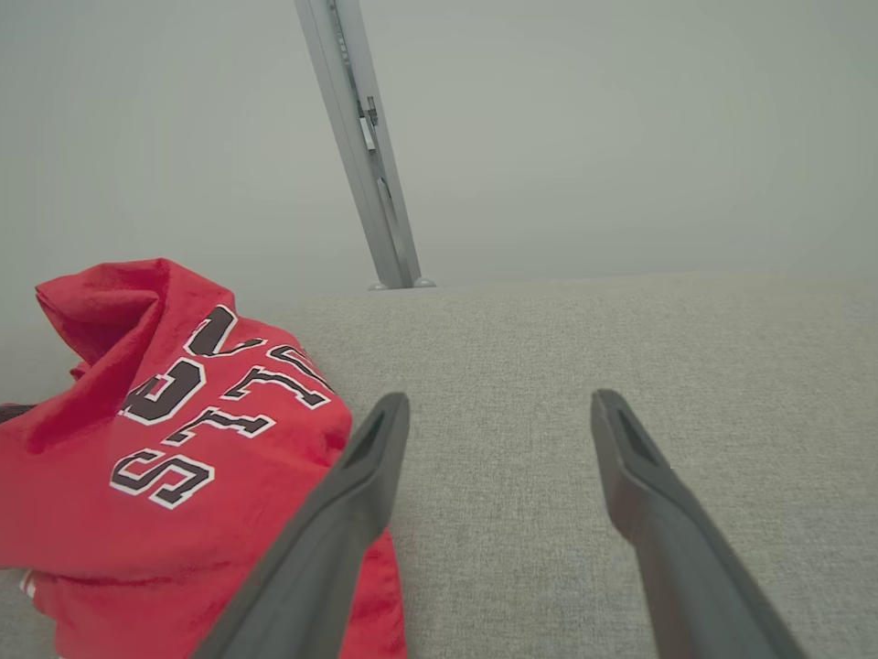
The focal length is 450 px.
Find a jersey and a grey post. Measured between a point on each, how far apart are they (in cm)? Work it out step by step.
Jersey: pixel (139, 457), depth ≈ 20.1 cm
Grey post: pixel (363, 146), depth ≈ 61.8 cm
Difference in the image plane ≈ 34.5 cm
Depth difference = 61.8 − 20.1 = 41.7 cm
Straight-line distance = √(difference in the image plane² + depth difference²) = √(34.5² + 41.7²) = 54.1 cm
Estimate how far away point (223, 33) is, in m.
0.541
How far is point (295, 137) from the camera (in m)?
0.612
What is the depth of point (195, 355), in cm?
24.9
